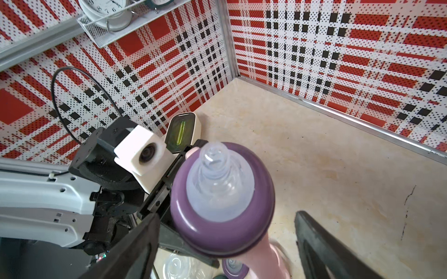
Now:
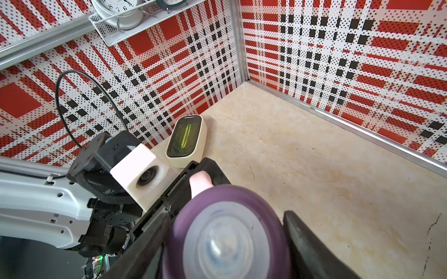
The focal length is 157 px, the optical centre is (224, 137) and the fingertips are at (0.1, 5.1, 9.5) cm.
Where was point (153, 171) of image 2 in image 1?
[152, 149]
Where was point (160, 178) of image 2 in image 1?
[160, 155]
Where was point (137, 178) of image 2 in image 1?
[139, 154]
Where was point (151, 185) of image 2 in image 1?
[151, 162]
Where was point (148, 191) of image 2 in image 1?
[150, 167]
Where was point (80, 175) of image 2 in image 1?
[83, 166]
